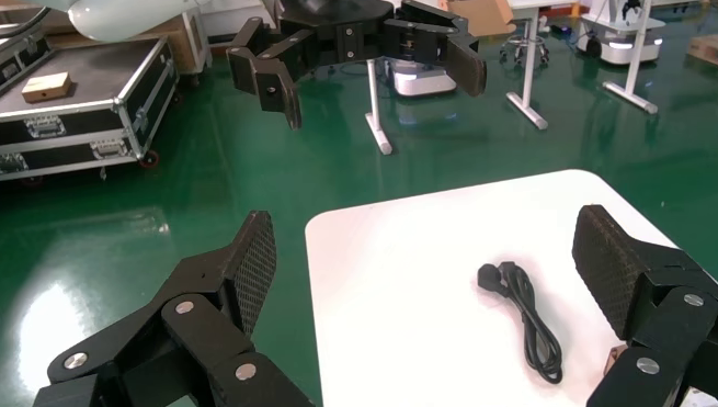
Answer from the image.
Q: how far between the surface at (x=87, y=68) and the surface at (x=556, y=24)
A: 334.0 cm
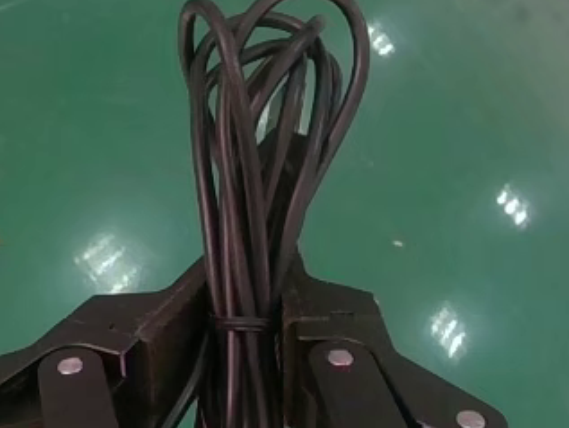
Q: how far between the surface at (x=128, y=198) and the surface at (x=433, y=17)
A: 70.7 cm
